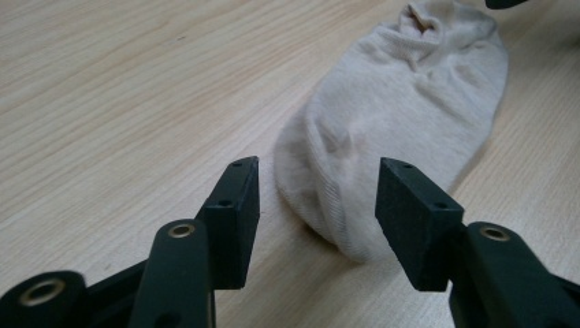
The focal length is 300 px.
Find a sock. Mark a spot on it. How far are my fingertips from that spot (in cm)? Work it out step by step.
Where the fingertips would meet: pixel (315, 183), depth ≈ 11.4 cm
Sock: pixel (402, 116), depth ≈ 16.0 cm
Forward = object depth − fingertip depth = 16.0 − 11.4 = 4.6 cm
Right of the fingertips ≈ 5.1 cm
Down from the fingertips ≈ -3.3 cm
Straight-line distance = √(forward² + right² + down²) = √(4.6² + 5.1² + (-3.3)²) = 7.6 cm
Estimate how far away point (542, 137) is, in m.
0.17
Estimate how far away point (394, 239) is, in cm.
8.7
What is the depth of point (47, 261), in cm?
12.3
